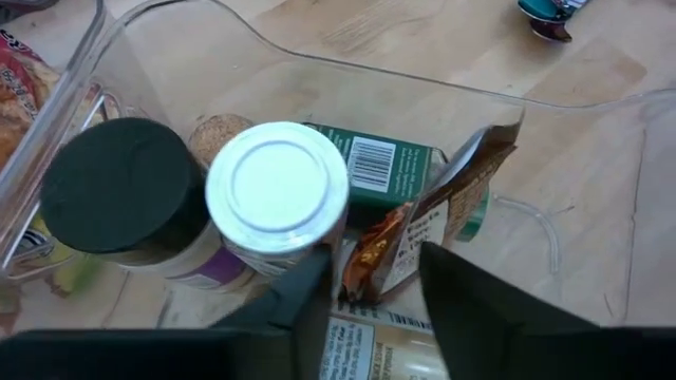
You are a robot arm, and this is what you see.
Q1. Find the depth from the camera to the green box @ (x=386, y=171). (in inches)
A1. ~7.2 inches

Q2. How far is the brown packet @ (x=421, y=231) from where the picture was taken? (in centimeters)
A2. ~12.6 centimeters

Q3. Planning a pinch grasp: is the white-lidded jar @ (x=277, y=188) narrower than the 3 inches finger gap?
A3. yep

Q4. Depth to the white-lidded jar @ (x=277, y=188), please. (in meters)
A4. ~0.109 meters

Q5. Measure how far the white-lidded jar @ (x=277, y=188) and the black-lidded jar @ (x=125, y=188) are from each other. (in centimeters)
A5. ~4.6 centimeters

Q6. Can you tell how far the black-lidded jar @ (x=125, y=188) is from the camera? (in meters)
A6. ~0.104 meters

